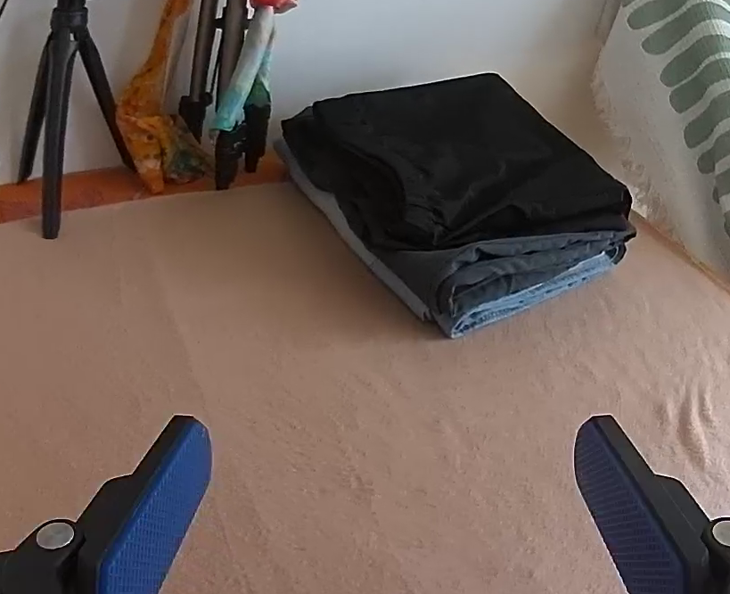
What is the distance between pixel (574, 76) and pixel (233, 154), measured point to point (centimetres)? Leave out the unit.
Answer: 55.7
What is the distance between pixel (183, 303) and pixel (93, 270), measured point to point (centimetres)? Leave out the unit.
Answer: 8.1
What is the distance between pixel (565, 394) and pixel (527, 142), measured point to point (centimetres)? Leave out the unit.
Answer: 24.4
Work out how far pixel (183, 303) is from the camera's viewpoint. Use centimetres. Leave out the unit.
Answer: 36.7
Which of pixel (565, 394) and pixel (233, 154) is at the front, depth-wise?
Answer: pixel (565, 394)
